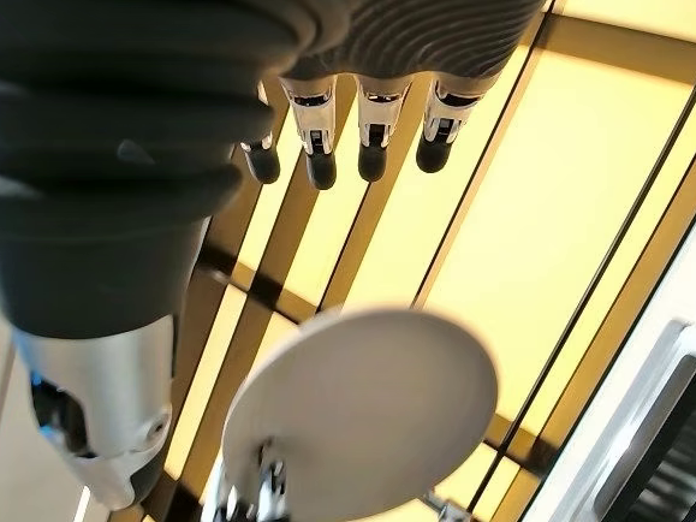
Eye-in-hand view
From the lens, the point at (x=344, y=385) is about 11.3 inches away.
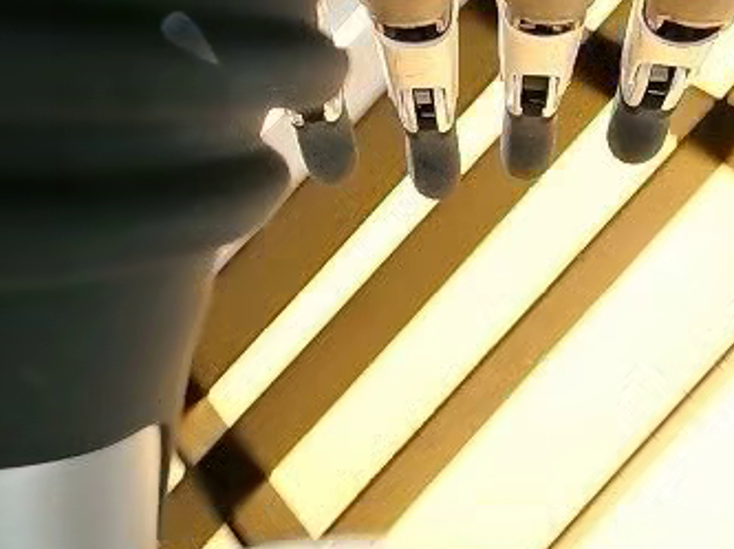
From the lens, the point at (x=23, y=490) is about 2.9 inches away.
